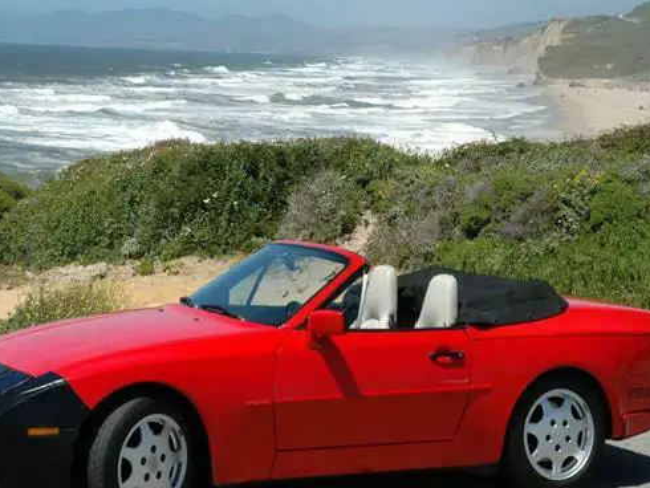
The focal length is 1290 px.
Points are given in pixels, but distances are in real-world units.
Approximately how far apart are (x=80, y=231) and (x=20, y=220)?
308 centimetres

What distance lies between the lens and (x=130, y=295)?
51.9 feet

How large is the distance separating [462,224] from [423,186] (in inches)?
88.4

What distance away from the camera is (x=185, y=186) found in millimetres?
21988

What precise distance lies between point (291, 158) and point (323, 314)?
631 inches

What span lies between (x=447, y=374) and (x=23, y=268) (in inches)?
642

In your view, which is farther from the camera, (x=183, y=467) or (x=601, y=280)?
(x=601, y=280)

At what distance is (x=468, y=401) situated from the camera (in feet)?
22.9

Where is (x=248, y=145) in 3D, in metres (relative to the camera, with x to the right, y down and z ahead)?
(-1.35, -1.75, 22.80)

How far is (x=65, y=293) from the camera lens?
12205 mm

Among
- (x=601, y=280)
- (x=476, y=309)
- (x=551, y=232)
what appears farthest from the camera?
(x=551, y=232)

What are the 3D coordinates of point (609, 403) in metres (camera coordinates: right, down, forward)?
(1.63, 0.91, 7.42)

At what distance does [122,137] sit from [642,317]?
58619 mm

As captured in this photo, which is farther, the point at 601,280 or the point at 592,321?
the point at 601,280

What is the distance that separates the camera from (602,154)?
69.7ft

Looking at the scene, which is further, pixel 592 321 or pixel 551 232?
pixel 551 232

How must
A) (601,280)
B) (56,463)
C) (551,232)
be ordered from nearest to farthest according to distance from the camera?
(56,463), (601,280), (551,232)

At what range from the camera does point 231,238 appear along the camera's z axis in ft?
69.1

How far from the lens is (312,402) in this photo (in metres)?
6.56

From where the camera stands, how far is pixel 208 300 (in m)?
7.34

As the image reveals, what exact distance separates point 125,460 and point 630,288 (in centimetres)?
837

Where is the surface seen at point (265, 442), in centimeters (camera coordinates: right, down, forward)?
(-30, 100, 648)

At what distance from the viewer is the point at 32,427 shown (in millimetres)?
5973
